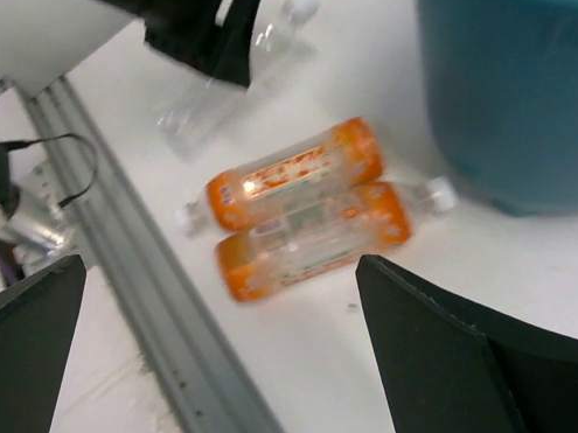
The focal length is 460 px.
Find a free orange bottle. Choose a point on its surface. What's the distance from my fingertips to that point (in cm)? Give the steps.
Where the fingertips would meet: at (219, 266), depth ~ 14.9 cm
Free orange bottle: at (340, 159), depth ~ 43.5 cm
Ahead = object depth - fingertip depth = 43.5 - 14.9 = 28.6 cm
Right of the fingertips ~ 11.1 cm
Down from the fingertips ~ -5.7 cm
Total distance = sqrt(ahead**2 + right**2 + down**2) = sqrt(28.6**2 + 11.1**2 + (-5.7)**2) = 31.2 cm
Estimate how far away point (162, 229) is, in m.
0.540
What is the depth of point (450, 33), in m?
0.271
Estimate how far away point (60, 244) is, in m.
0.573
